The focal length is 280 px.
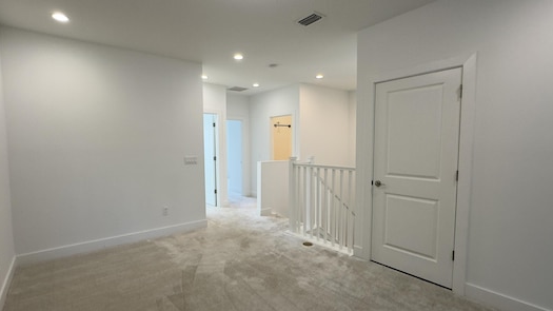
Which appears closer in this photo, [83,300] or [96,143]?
[83,300]

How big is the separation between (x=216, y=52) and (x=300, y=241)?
2.87 m

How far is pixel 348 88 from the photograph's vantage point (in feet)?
21.9

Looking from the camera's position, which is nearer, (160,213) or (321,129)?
(160,213)

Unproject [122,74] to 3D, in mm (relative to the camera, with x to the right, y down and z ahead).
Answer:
(-2067, -1080, 3605)

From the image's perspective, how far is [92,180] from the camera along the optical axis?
338 cm

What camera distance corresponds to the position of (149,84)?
12.6 ft

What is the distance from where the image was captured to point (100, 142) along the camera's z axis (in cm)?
343

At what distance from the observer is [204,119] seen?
600 centimetres

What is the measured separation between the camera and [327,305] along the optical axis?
229cm

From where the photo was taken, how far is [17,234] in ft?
9.41

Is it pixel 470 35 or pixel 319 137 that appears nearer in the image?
pixel 470 35

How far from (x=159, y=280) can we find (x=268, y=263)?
1.15 meters

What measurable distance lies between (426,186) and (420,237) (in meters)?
0.52

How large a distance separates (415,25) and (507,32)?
0.74 meters

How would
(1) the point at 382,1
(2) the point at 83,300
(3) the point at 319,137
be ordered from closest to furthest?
(2) the point at 83,300, (1) the point at 382,1, (3) the point at 319,137

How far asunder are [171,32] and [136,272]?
8.77ft

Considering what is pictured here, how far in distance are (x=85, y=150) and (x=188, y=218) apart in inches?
67.8

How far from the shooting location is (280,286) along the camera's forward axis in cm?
257

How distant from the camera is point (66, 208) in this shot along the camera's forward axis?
3.18 m

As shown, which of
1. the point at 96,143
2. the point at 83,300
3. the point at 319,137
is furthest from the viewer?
the point at 319,137

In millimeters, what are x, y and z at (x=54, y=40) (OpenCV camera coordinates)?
(-2600, -1336, 3100)

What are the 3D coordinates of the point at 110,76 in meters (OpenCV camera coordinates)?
(-2.18, -1.03, 3.50)
